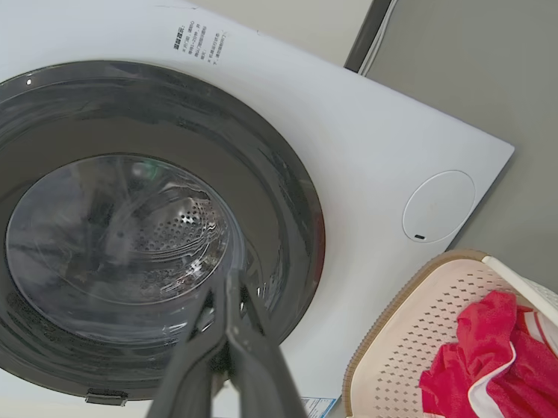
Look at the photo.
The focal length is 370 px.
The distance from the camera to the spot at pixel x=547, y=34 is 552 millimetres.
The distance from the camera to the spot at pixel x=411, y=204 is 531 millimetres.
The distance from the camera to the spot at pixel x=433, y=239 is 572 millimetres.
The distance from the camera to the spot at pixel x=48, y=319 is 458 millimetres.
